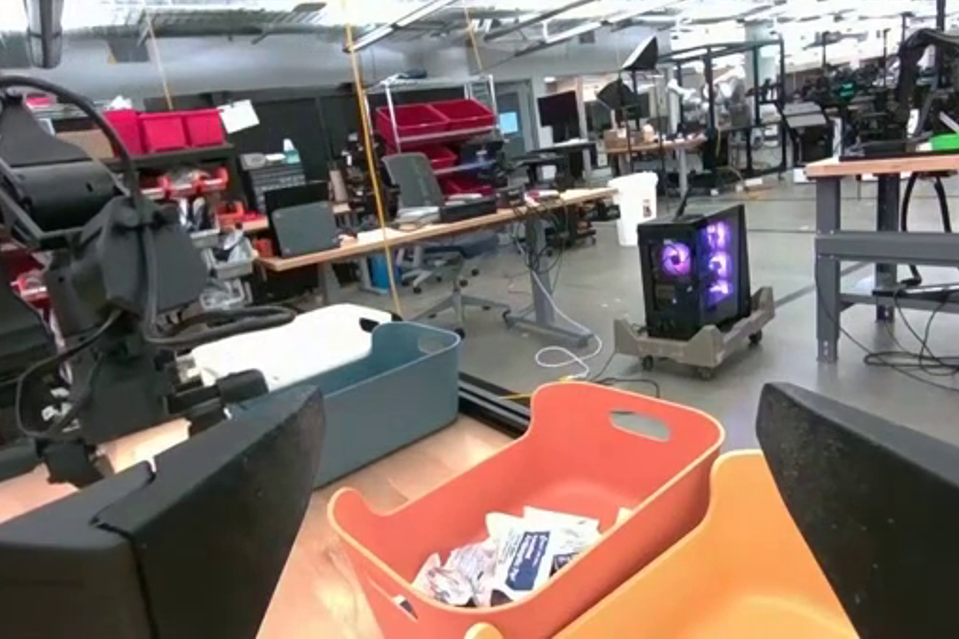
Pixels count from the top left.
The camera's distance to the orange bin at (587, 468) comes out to 44cm.
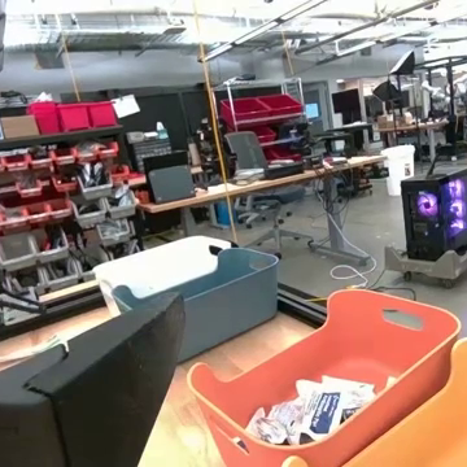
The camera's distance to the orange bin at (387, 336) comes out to 42cm.
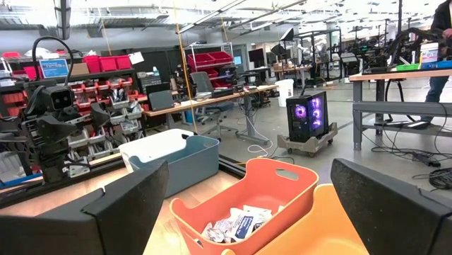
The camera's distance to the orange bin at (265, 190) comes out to 44cm.
